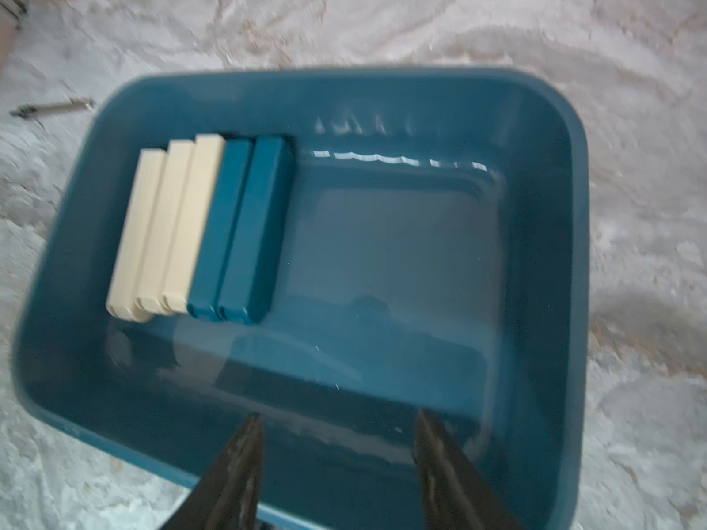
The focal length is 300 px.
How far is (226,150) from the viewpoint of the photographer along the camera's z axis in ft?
0.818

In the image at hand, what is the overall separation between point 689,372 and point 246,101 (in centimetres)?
34.5

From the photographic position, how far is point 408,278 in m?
0.227

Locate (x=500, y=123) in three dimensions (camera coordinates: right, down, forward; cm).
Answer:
(9.5, -8.6, 19.5)

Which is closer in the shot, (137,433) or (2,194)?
(137,433)

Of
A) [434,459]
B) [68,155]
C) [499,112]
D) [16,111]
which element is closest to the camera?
[434,459]

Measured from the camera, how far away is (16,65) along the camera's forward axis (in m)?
0.406

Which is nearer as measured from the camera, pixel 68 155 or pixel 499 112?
pixel 499 112

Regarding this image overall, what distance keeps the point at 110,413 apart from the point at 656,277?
0.374 metres

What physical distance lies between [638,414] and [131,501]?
0.373 metres

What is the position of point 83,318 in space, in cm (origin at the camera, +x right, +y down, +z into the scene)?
(-21.6, 4.0, 22.8)

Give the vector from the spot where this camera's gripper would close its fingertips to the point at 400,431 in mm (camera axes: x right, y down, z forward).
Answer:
(35, 57, 111)

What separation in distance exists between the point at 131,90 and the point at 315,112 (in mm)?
160

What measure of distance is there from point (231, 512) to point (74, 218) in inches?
10.11

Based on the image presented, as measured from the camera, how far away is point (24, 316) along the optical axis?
20.0 cm

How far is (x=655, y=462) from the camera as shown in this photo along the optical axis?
184 millimetres

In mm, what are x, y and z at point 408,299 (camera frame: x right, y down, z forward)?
(41, 24, 224)

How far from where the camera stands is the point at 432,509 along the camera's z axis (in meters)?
0.085

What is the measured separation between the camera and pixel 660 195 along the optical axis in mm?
212

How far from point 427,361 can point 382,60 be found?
10.03 inches

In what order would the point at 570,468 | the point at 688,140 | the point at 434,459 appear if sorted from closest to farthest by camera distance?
the point at 434,459, the point at 570,468, the point at 688,140

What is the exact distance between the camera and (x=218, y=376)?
0.794ft

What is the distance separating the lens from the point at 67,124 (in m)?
0.356

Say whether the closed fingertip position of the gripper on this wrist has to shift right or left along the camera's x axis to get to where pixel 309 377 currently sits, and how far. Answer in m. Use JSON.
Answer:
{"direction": "left", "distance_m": 0.031}

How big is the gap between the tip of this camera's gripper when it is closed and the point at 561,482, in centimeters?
10.5

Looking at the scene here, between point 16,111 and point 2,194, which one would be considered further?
point 16,111

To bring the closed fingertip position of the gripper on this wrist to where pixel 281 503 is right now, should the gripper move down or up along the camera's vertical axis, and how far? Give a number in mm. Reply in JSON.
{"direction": "down", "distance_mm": 61}
